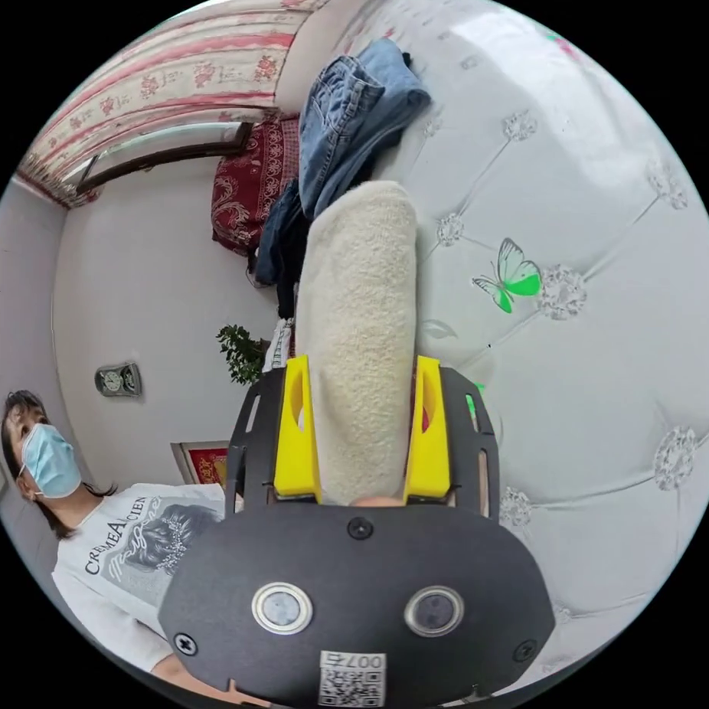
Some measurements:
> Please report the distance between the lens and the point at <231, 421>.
Depth: 191.0cm.
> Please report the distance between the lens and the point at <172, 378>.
Depth: 161.0cm.
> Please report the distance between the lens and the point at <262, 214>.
Depth: 115.2cm.
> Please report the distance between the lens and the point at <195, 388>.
Depth: 171.9cm.
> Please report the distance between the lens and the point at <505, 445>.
Depth: 11.3cm.
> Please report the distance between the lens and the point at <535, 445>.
Depth: 9.4cm.
